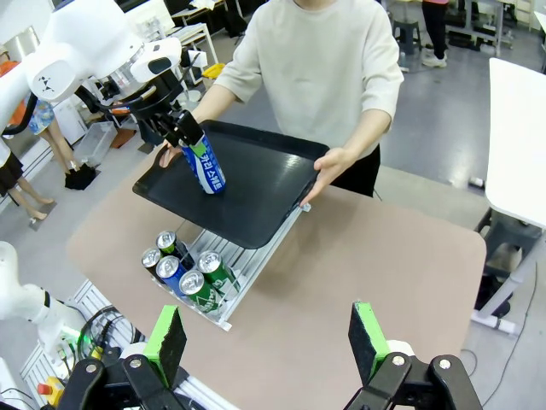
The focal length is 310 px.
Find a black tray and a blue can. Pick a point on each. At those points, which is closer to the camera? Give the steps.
Black tray: at (270, 174), depth: about 63.4 cm
Blue can: at (200, 155), depth: about 53.6 cm
Compare the depths: 53.6 < 63.4
Answer: blue can
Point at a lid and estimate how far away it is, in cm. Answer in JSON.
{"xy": [167, 266], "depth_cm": 59.7}
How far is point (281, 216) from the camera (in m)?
0.56
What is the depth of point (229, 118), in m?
2.91
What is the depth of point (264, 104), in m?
2.94
